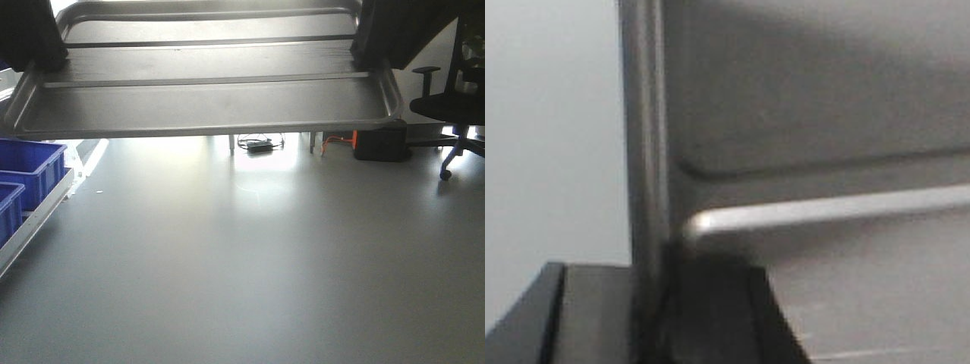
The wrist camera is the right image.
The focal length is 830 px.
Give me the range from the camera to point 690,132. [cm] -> 11.9cm
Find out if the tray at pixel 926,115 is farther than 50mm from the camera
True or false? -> True
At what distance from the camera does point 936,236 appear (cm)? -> 13.2cm
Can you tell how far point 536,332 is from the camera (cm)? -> 9.9cm
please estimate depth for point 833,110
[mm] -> 125mm
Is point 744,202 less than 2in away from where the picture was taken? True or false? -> False
